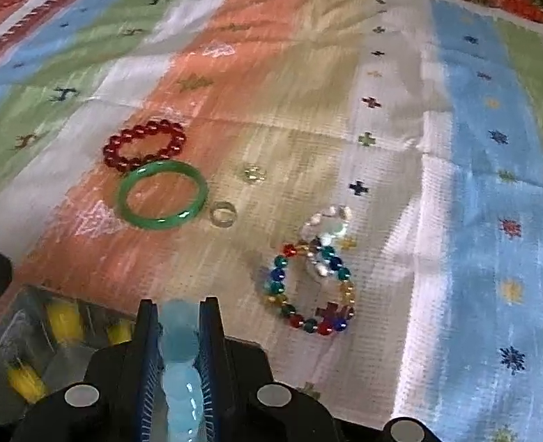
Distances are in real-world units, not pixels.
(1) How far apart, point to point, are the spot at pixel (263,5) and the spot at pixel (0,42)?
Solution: Approximately 16.6 in
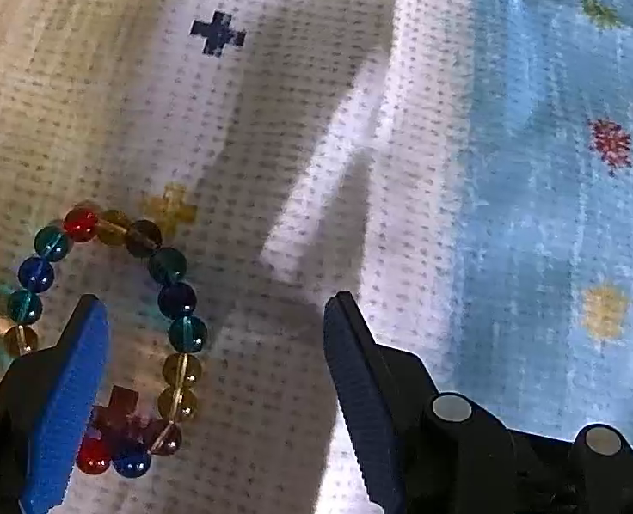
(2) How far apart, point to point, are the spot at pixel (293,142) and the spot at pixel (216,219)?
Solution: Approximately 1.2 in
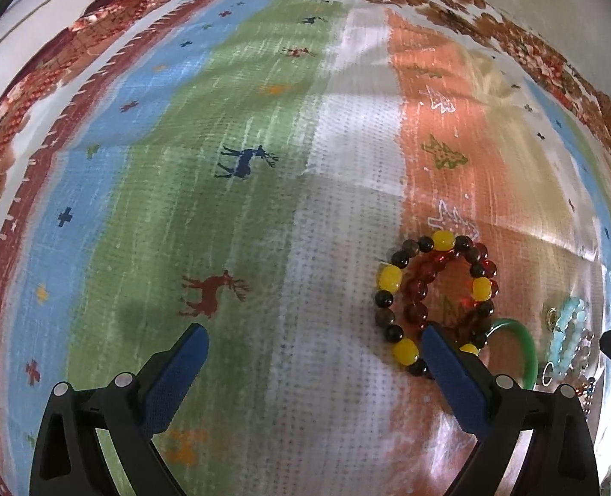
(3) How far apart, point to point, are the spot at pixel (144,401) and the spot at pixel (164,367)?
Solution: Approximately 0.6 in
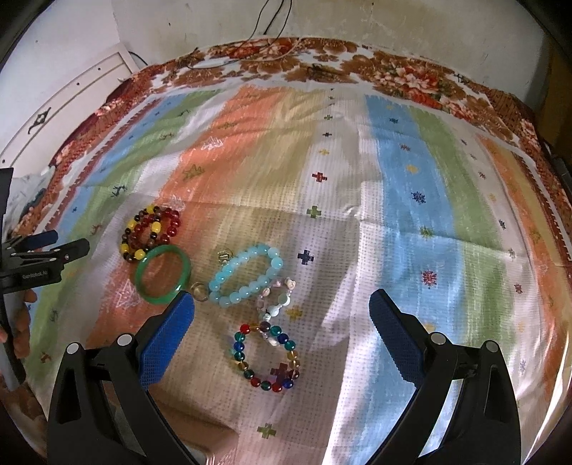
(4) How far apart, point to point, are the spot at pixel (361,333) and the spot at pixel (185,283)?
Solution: Approximately 7.2 in
